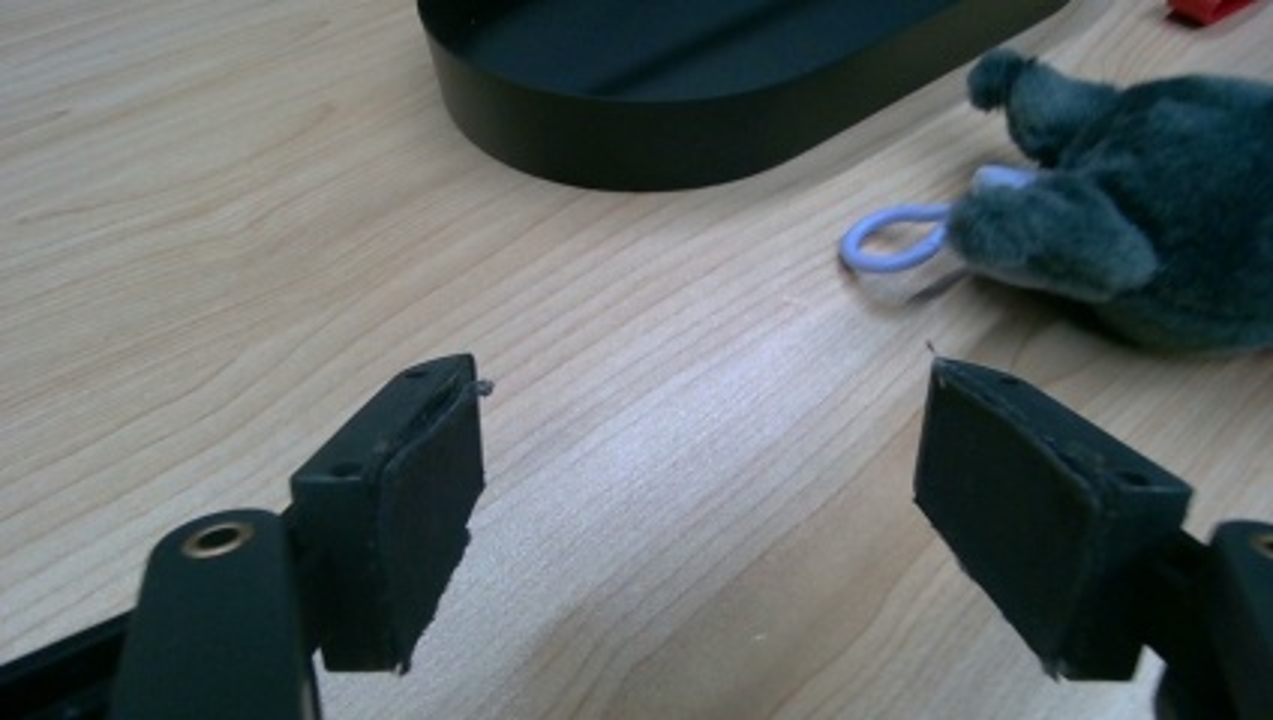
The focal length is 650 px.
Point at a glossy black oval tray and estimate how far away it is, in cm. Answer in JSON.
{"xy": [619, 106], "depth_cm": 17.8}
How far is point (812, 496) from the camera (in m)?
0.14
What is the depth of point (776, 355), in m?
0.16
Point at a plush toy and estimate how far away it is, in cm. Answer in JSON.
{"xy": [1133, 232], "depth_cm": 13.1}
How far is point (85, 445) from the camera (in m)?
0.15
